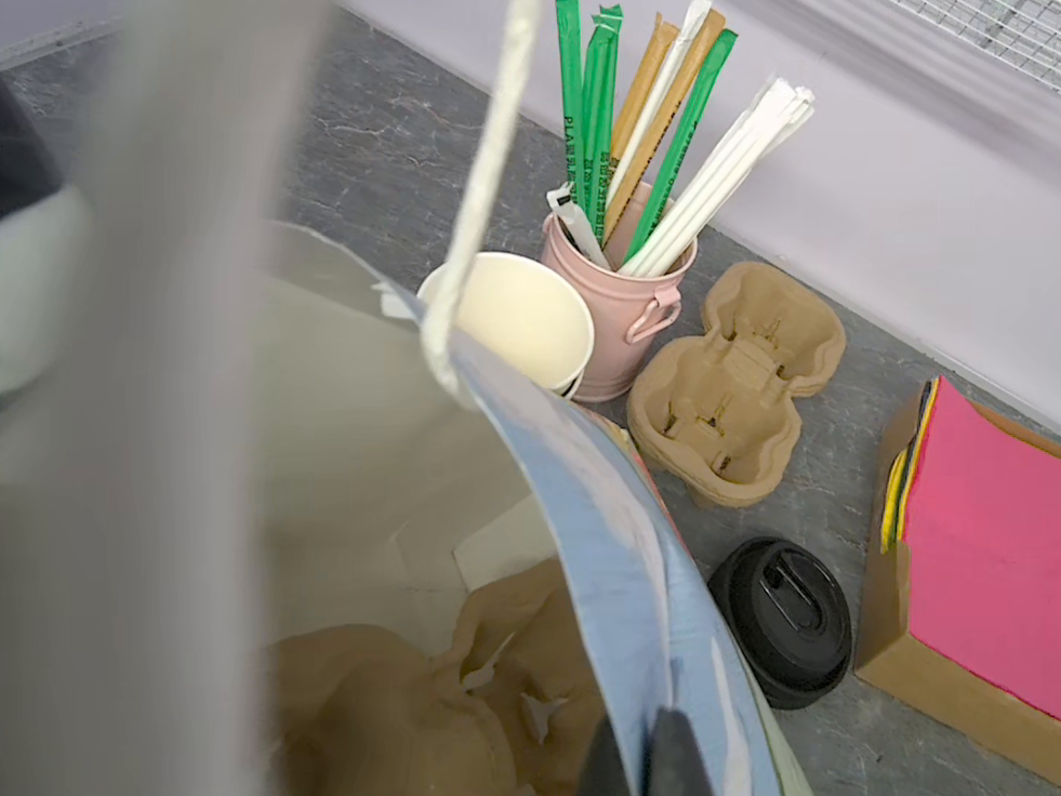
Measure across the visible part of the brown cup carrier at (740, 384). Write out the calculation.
True span: about 9.4 cm
Edge pixels: (687, 339), (798, 433)
Span in the image = sqrt((798 - 687)^2 + (433 - 339)^2) = 145 px
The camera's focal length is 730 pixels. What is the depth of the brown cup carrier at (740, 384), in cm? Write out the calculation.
Distance = focal length * true span / span in the image = 730 * 9.4 / 145 = 47.3 cm
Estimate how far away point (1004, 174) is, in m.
0.593
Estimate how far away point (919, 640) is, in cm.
41.3
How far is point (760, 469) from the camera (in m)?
0.451
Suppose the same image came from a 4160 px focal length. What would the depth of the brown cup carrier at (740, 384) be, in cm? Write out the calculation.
Distance = focal length * true span / span in the image = 4160 * 9.4 / 145 = 269.7 cm
